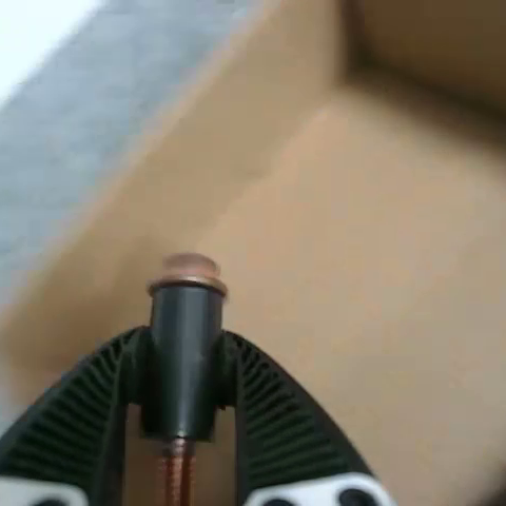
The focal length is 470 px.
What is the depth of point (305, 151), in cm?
17.3
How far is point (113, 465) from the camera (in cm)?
8.6
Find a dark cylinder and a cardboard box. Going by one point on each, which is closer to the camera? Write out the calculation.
Dark cylinder: at (180, 395), depth ~ 11.1 cm
Cardboard box: at (345, 158), depth ~ 16.4 cm
Depths: 11.1 < 16.4
Closer: dark cylinder
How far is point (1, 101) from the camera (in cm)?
28.3
